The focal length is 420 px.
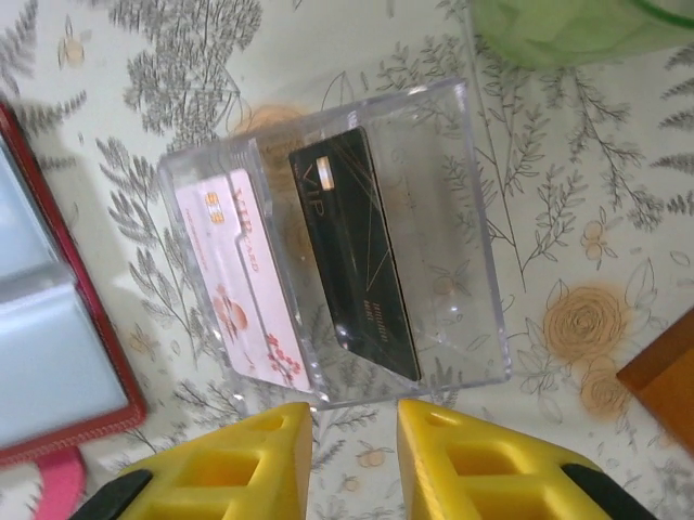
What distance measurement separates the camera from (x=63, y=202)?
0.185 m

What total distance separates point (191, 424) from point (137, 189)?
4.62 inches

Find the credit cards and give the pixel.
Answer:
[349, 255]

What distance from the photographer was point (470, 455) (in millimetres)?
71

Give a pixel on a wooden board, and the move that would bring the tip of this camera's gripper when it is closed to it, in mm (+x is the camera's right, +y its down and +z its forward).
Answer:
(662,379), offset (152, 23, 112)

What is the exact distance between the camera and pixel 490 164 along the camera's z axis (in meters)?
0.194

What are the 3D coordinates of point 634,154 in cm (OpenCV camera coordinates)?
(13.4, -5.0, 19.8)

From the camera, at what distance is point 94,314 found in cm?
19.2

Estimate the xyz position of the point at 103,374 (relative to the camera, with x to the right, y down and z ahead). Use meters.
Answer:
(-0.114, 0.053, 0.194)

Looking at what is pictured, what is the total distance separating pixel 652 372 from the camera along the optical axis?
0.684 feet

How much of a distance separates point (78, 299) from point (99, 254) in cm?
2.2

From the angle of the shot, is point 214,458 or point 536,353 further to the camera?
point 536,353

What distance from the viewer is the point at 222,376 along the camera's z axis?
0.678 feet

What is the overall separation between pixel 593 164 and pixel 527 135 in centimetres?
3.6

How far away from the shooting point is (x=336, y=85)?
7.18 inches

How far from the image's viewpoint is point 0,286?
182 mm

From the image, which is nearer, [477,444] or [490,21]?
[477,444]

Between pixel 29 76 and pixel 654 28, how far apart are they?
0.220 m

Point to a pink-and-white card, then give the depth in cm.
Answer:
[244, 276], 16.4 cm

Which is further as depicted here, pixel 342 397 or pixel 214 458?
pixel 342 397
